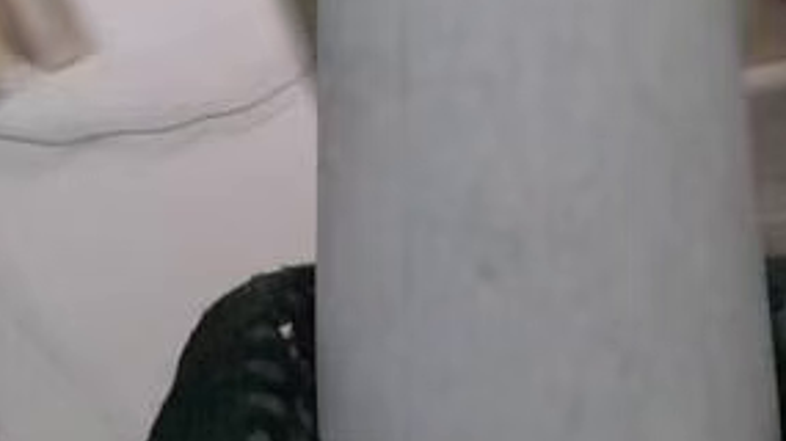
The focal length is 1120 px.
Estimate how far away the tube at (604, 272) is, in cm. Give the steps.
True span ≈ 3.0 cm
Opposite edges: (318, 298), (763, 258)
Span in pixels = √((763 - 318)² + (298 - 258)²) = 447 px
Depth = focal length · true span / span in pixels = 1120 · 3.0 / 447 = 7.5 cm
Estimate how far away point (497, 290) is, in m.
0.069
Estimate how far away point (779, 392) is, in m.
0.077
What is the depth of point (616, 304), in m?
0.069
